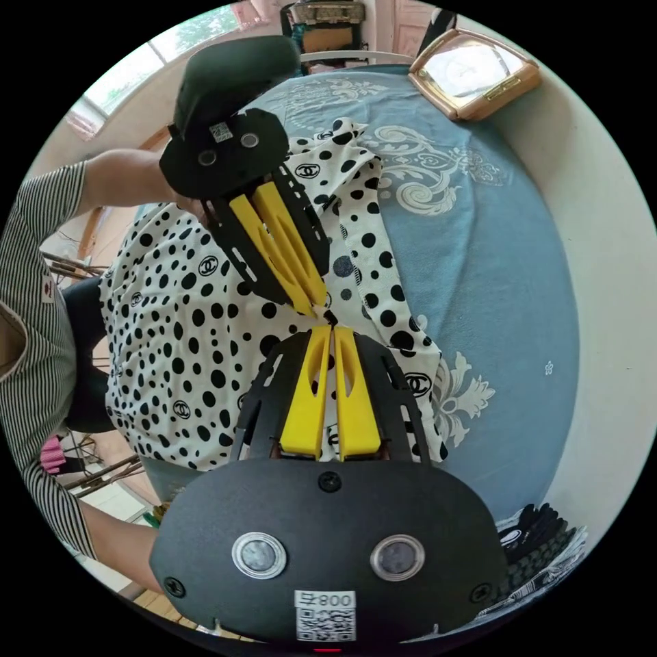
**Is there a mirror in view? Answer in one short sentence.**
Yes, there is a mirror in view.

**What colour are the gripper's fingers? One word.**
Yellow

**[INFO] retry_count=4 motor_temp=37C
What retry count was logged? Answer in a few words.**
4 retries

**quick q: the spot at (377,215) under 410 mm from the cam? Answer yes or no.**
yes

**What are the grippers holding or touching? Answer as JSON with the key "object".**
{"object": "white fabric with black dots"}

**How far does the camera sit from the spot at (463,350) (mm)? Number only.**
204

